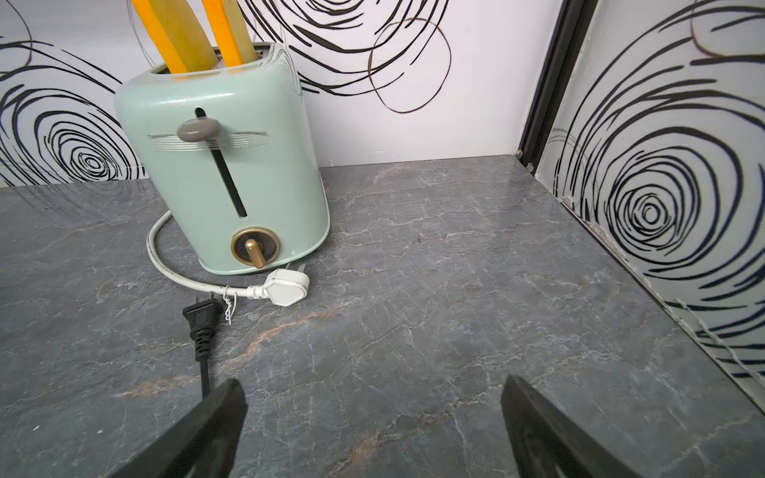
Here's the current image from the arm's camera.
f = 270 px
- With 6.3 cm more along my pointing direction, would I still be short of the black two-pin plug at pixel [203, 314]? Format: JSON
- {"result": true}
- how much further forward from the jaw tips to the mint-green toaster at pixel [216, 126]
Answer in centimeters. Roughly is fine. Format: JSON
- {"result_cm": 11}
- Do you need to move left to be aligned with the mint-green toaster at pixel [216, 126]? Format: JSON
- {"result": true}
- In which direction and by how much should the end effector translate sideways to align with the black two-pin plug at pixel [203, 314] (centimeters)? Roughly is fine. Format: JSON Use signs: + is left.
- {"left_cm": 15}
